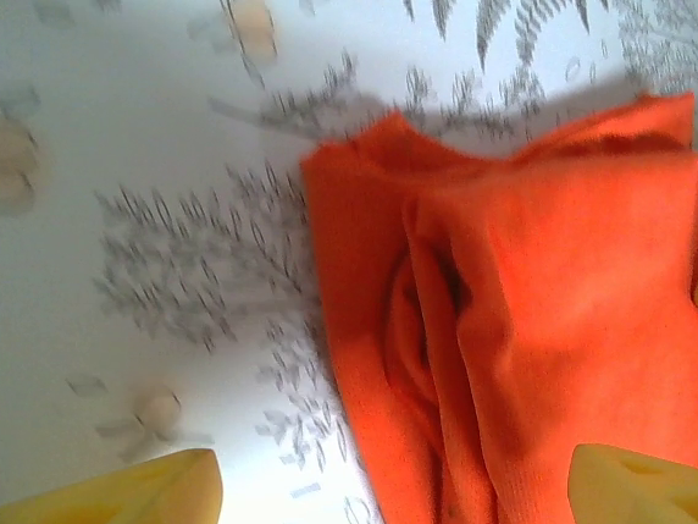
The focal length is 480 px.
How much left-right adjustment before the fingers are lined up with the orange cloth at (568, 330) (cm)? Right: 4.6 centimeters
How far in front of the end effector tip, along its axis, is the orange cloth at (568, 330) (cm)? Around 4.0 centimeters
